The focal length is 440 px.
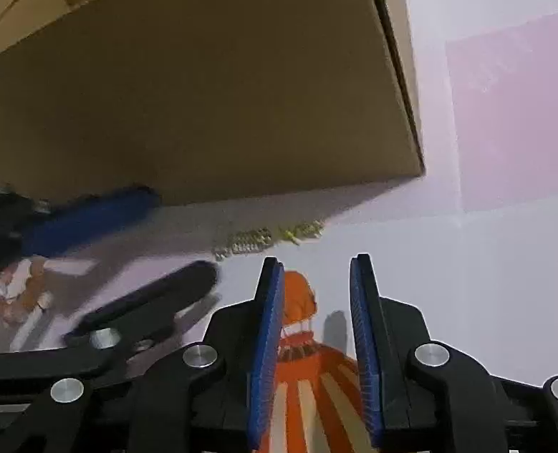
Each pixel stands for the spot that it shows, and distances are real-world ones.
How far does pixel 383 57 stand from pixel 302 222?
8.0 centimetres

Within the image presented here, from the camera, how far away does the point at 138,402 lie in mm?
69

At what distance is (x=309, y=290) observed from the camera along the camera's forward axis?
0.527ft

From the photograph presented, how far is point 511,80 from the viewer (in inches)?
6.28

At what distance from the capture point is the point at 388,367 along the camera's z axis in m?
0.080

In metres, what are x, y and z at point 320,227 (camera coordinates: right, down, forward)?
(0.016, 0.000, 0.171)

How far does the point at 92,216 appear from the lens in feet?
0.547

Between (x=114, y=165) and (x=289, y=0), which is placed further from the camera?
(x=114, y=165)

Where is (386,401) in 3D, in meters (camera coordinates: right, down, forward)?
(0.018, 0.032, 0.074)

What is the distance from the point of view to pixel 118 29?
11.1cm

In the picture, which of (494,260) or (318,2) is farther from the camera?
(494,260)

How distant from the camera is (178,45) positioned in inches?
4.52

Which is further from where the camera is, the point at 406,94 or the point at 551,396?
the point at 406,94

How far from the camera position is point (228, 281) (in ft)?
0.580

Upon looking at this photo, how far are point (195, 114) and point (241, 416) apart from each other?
0.102 metres

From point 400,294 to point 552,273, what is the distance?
2.06 inches

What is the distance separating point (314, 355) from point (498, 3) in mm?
186
